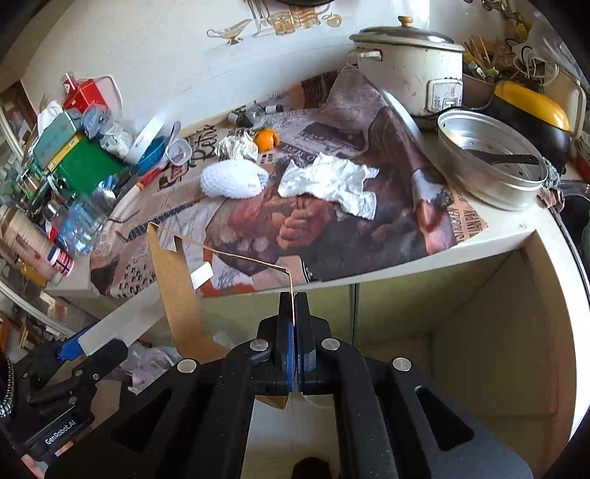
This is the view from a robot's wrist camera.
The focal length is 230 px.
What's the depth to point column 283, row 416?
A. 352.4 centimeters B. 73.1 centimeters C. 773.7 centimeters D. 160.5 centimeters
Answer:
B.
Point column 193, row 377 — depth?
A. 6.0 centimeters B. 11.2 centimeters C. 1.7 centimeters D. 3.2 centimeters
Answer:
A.
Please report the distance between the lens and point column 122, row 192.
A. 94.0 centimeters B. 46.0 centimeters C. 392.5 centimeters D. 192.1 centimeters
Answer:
B.
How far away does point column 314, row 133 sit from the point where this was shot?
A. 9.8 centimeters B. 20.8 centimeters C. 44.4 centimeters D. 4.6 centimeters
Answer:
C.
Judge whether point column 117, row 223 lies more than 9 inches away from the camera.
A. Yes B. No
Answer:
A.
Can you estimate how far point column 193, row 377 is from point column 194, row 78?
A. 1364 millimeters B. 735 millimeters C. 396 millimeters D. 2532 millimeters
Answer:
B.
